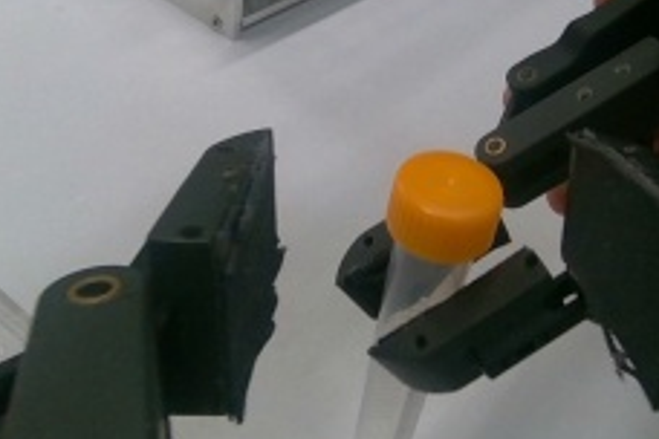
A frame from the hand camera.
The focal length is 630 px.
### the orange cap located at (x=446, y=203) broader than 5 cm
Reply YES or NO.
NO.

